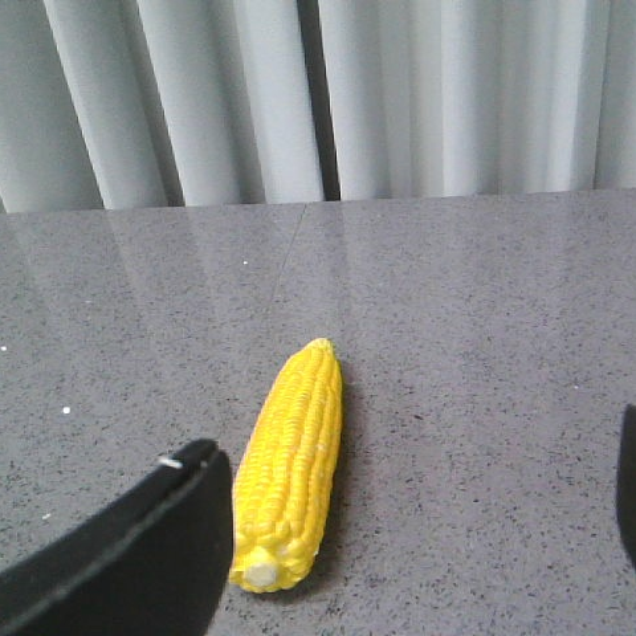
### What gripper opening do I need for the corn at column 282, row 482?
4.4 cm.

